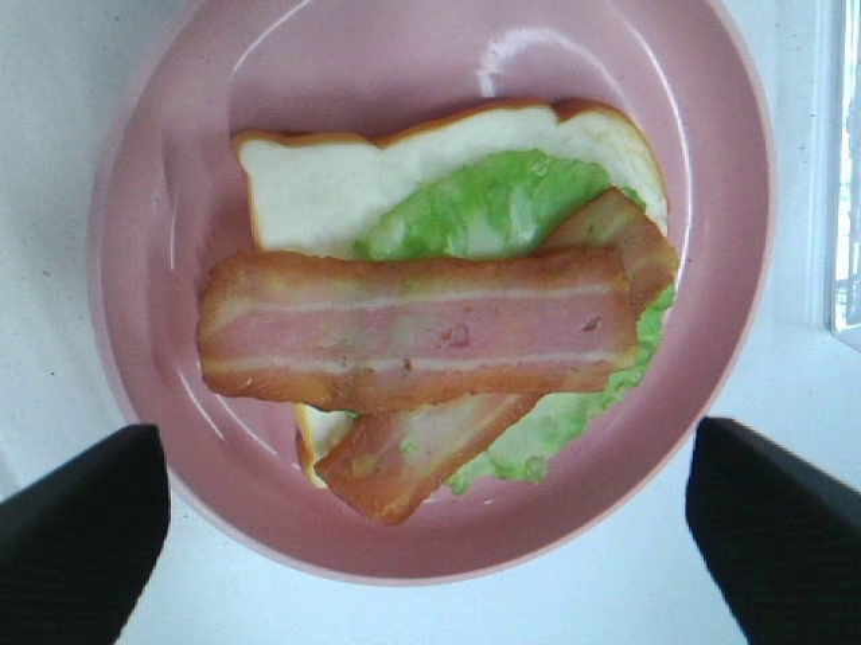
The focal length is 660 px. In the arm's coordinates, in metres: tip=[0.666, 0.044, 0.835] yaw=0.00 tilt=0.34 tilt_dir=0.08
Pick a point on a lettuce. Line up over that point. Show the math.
Lettuce: pixel (494, 207)
Going straight down, the gripper lands at: (335, 321)
Error right in the image ≈ 0.046 m
Error up in the image ≈ 0.030 m
Image right, in the arm's axes = (cos(yaw), sin(yaw)) = (cos(0.00), sin(0.00)) = (1.000, 0.000)
Image up, in the arm's axes = (-sin(yaw), cos(yaw)) = (0.000, 1.000)
Move = error right × image right + error up × image up = 0.046 × (1.000, 0.000) + 0.030 × (0.000, 1.000) = (0.046, 0.030) m
Target = tip + move = (0.666, 0.044) + (0.046, 0.030) = (0.712, 0.074) m
Distance to move = √(0.046² + 0.030²) = 0.055 m
Lined up to begin with (within 0.02 m)? 0.055 ≥ 0.02, so no
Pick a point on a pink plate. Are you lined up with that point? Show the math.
Pink plate: pixel (369, 66)
Going straight down, the gripper lands at: (335, 321)
Error right in the image ≈ 0.017 m
Error up in the image ≈ 0.067 m
Image right, in the arm's axes = (cos(yaw), sin(yaw)) = (cos(0.00), sin(0.00)) = (1.000, 0.000)
Image up, in the arm's axes = (-sin(yaw), cos(yaw)) = (0.000, 1.000)
Move = error right × image right + error up × image up = 0.017 × (1.000, 0.000) + 0.067 × (0.000, 1.000) = (0.017, 0.067) m
Target = tip + move = (0.666, 0.044) + (0.017, 0.067) = (0.683, 0.111) m
Distance to move = √(0.017² + 0.067²) = 0.069 m
Lined up (within 0.02 m)? 0.069 ≥ 0.02, so no
